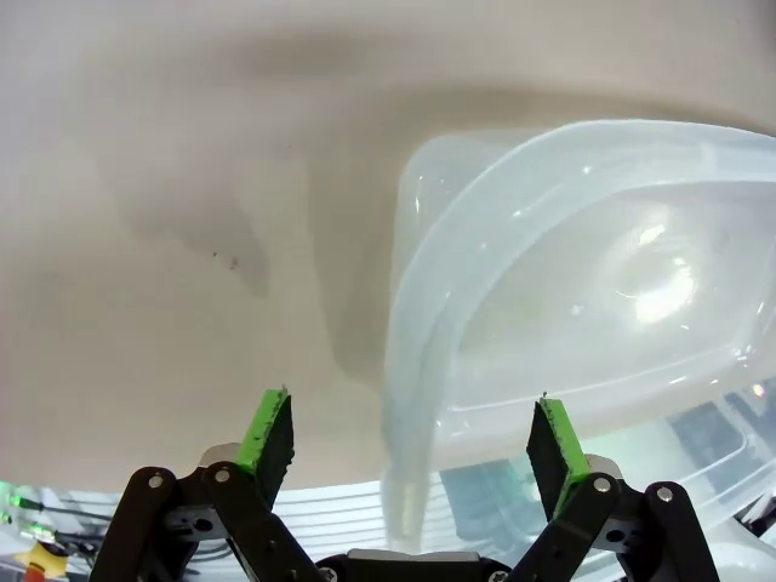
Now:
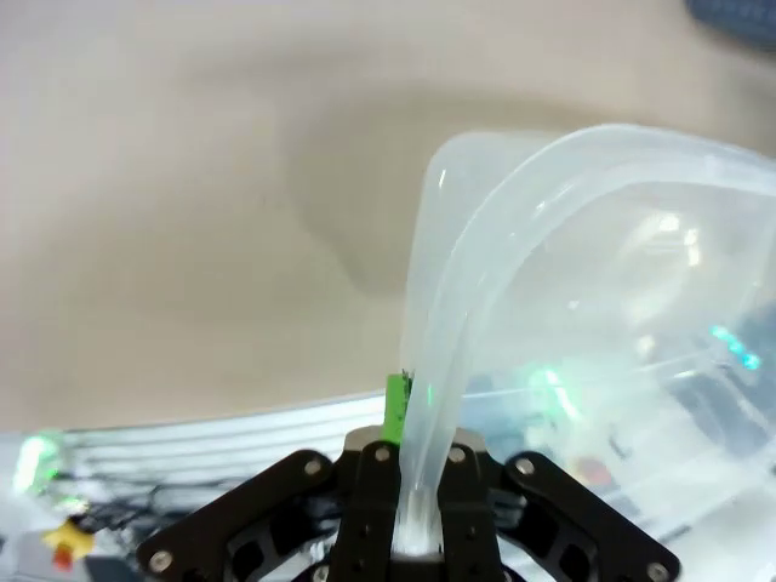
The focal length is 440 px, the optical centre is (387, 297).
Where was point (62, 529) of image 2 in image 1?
[32, 552]
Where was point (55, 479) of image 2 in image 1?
[21, 506]
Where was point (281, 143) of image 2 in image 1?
[225, 188]
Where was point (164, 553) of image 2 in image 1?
on the gripper
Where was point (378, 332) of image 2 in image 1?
[362, 425]
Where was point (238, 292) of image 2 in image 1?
[180, 375]
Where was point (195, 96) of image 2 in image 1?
[106, 119]
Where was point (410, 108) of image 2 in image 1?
[416, 140]
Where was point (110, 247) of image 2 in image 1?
[25, 311]
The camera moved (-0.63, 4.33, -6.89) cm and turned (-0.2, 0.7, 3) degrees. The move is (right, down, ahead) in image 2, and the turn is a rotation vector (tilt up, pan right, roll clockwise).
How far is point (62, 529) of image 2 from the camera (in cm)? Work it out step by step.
Match in image 1: (32, 552)
Lens distortion: too large to triangulate
Depth by eye ≈ 48.6 cm
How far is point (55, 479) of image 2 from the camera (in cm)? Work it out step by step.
Match in image 1: (21, 506)
Lens distortion: too large to triangulate
Depth by eye ≈ 42.7 cm
